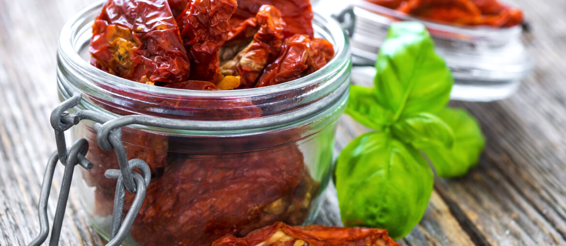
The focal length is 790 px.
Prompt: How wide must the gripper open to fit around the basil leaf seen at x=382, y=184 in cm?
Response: Best guess: 3 centimetres.

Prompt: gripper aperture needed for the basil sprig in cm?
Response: Probably around 4 centimetres.

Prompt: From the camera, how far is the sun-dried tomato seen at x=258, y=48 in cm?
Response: It's 23 centimetres away.

